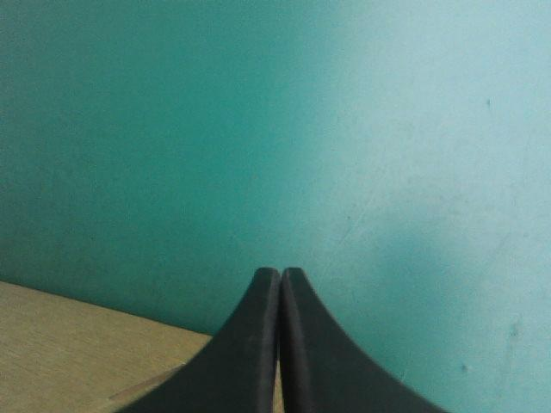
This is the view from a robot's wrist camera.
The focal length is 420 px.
depth order the spot at column 459, row 128 vs the spot at column 107, row 103 - farther:
The spot at column 107, row 103
nearest pick (the spot at column 115, row 225, the spot at column 311, row 266):
The spot at column 311, row 266
viewer distance to the spot at column 275, row 31:
32.8 cm
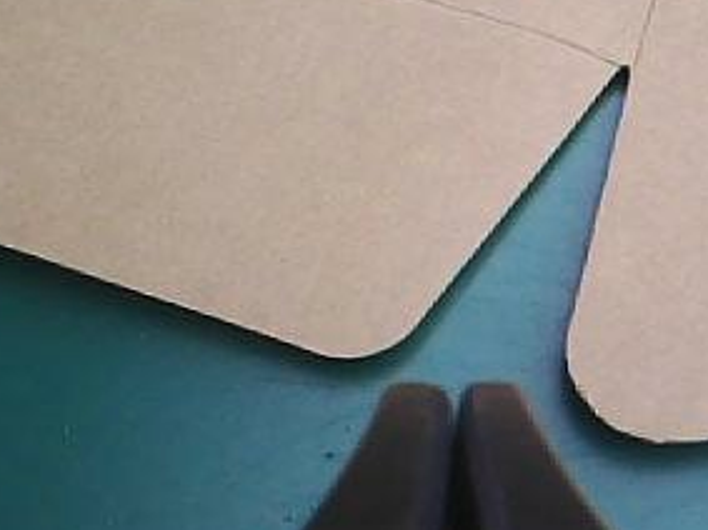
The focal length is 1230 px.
depth order the spot at column 484, row 488 vs the spot at column 213, row 471 - farther:
The spot at column 213, row 471
nearest pick (the spot at column 386, row 431, the spot at column 323, row 158):
The spot at column 386, row 431
viewer distance to the spot at column 529, row 296:
24.7 cm
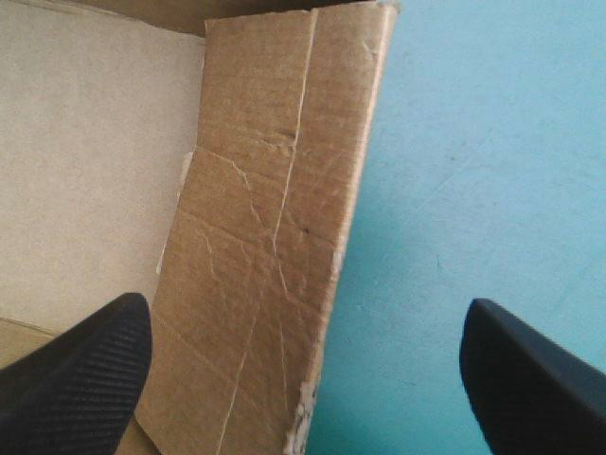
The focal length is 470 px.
depth order the spot at column 72, row 363 vs the spot at column 322, row 382 - farther:
The spot at column 322, row 382
nearest pick (the spot at column 409, row 361, the spot at column 505, row 419):
The spot at column 505, row 419
viewer distance to the spot at column 333, row 413:
25.1 cm
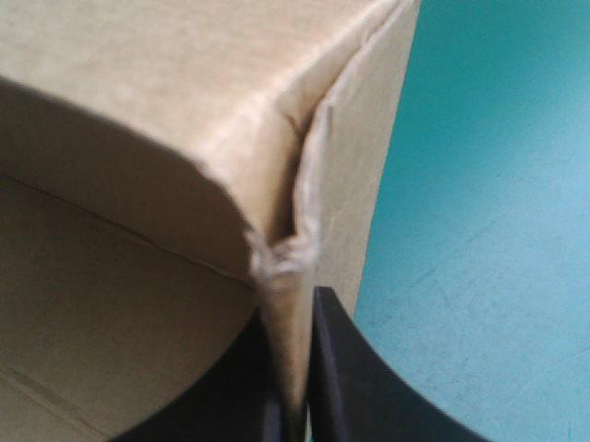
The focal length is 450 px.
depth order the spot at column 507, row 156 vs the spot at column 444, row 319 - farther:
The spot at column 507, row 156
nearest pick (the spot at column 431, row 334, the spot at column 508, row 117):
The spot at column 431, row 334
viewer distance to the spot at column 512, row 77:
35.9 cm
